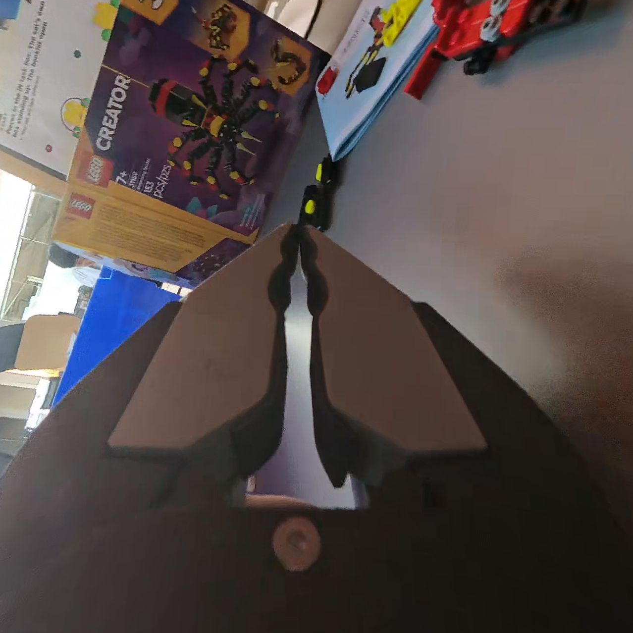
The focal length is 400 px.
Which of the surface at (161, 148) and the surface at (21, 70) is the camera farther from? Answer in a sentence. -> The surface at (21, 70) is the farther one.
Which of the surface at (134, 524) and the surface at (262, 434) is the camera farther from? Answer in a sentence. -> The surface at (262, 434) is the farther one.
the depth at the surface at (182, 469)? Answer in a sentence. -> I'd say 6.5 cm.
